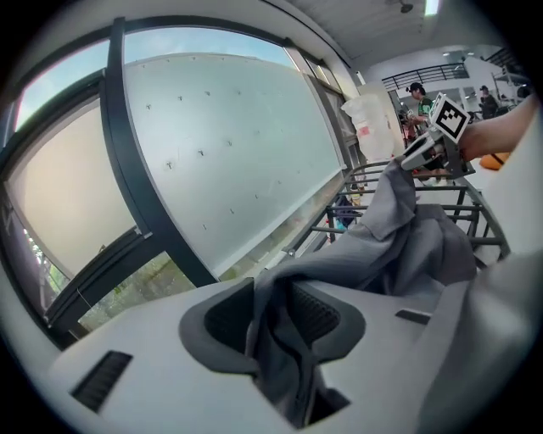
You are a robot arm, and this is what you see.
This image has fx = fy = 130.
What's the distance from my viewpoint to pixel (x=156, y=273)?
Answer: around 40.3 cm
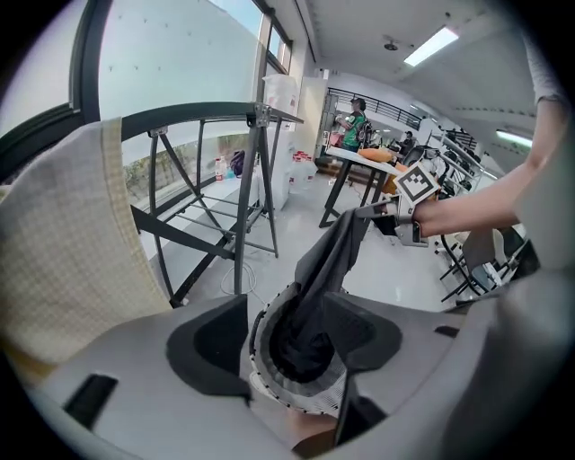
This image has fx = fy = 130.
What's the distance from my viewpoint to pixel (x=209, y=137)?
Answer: around 95.6 cm
